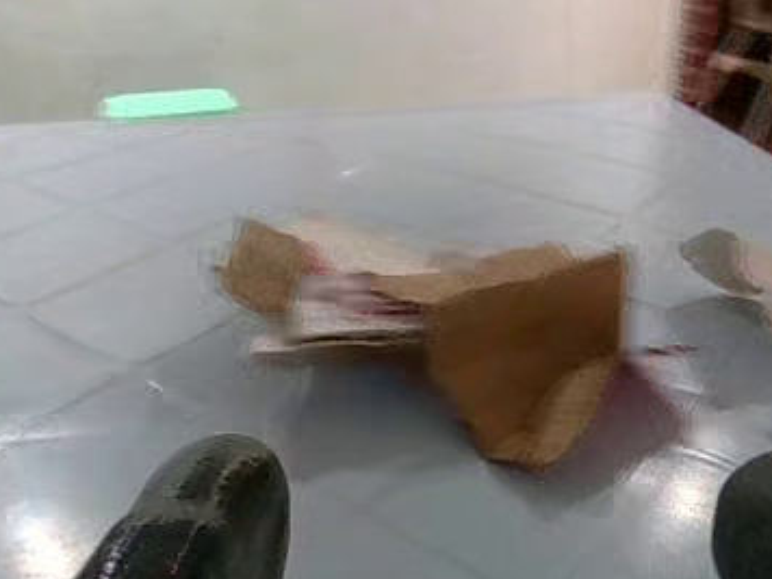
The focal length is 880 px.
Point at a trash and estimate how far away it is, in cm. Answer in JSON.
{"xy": [515, 332], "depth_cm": 33.9}
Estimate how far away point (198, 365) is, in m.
0.388
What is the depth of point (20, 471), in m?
0.316
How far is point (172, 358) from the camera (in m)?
0.395
